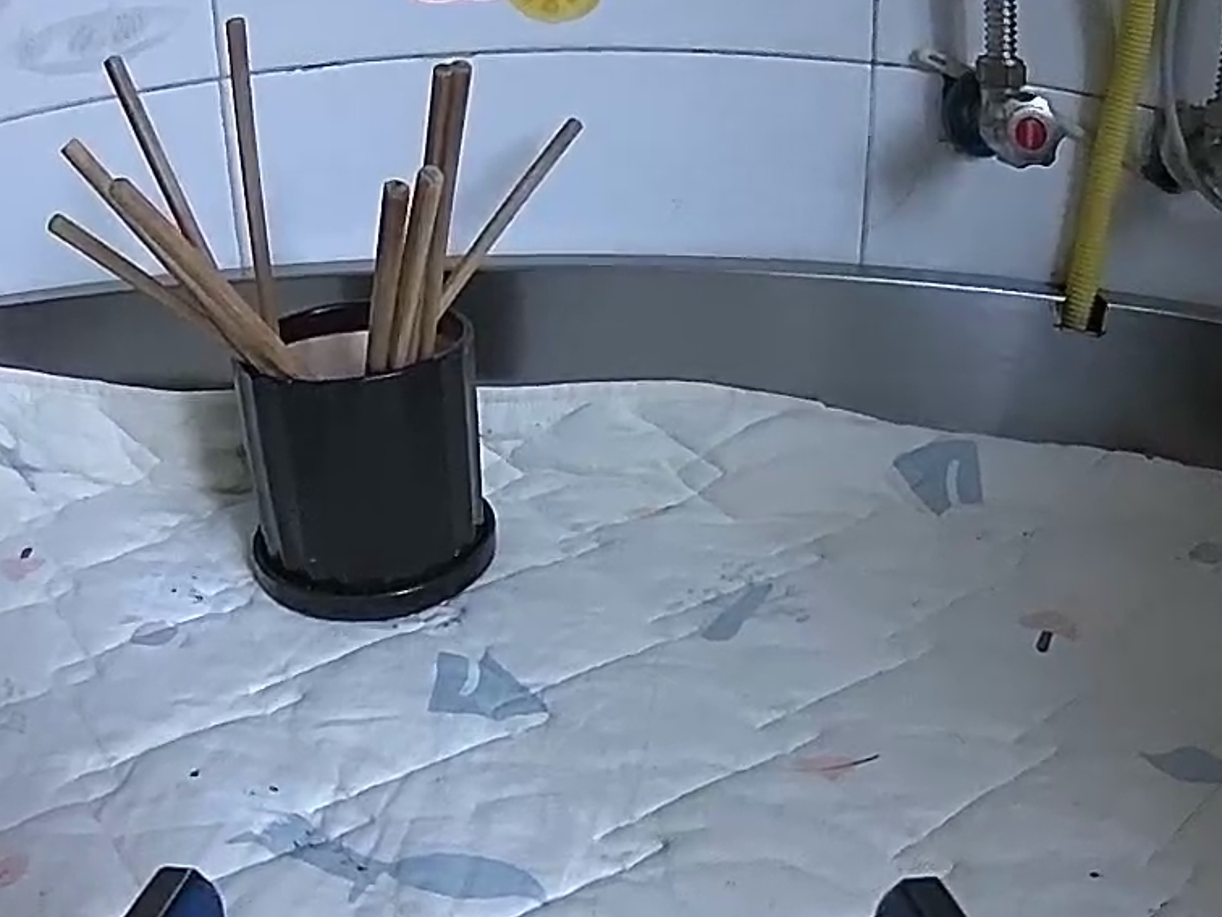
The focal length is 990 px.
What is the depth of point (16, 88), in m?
0.449
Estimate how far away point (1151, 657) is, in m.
0.373
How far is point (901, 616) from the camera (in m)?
0.413
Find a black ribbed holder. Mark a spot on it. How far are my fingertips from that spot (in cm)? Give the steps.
Where the fingertips would meet: pixel (551, 882), depth ≈ 12.9 cm
Black ribbed holder: pixel (361, 466), depth ≈ 39.2 cm
Ahead = object depth - fingertip depth = 39.2 - 12.9 = 26.3 cm
Right of the fingertips ≈ -7.4 cm
Down from the fingertips ≈ -9.4 cm
Distance = √(ahead² + right² + down²) = √(26.3² + (-7.4)² + (-9.4)²) = 28.9 cm
